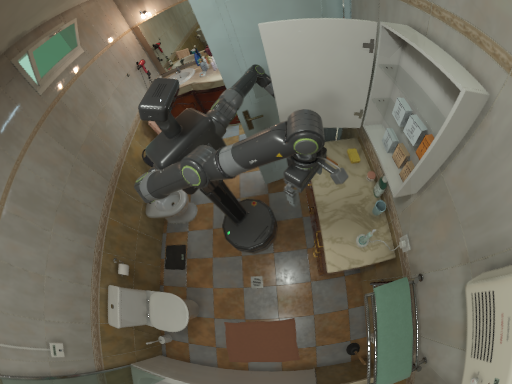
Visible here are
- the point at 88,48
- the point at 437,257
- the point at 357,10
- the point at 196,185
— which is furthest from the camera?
the point at 88,48

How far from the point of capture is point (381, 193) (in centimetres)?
102.0

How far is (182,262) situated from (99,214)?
106.4cm

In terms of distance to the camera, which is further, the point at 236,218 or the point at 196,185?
the point at 236,218

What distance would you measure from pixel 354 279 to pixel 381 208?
3.134ft

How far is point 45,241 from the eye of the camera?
2.604ft

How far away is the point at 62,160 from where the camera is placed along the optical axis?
1026 millimetres

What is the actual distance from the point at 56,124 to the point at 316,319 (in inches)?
111.82

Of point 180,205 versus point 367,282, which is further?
point 180,205

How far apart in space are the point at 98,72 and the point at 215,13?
5.313 feet

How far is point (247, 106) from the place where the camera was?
129.8 centimetres

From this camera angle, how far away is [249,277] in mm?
1850

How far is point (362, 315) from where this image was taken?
1417mm

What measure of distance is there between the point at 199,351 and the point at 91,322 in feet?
3.767

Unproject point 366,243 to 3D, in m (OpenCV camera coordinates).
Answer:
(0.624, 0.291, 0.971)

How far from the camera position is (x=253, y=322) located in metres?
1.624

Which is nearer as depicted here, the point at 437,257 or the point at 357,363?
the point at 437,257

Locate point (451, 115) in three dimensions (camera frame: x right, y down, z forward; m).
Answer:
(0.475, -0.186, 0.284)

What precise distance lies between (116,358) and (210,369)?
0.919m

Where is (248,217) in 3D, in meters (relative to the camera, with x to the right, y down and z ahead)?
(-0.071, 0.242, 1.861)

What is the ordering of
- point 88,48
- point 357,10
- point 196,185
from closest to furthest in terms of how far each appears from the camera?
1. point 196,185
2. point 357,10
3. point 88,48

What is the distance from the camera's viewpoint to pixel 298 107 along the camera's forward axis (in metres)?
0.842

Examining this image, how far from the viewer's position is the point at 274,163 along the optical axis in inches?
76.89
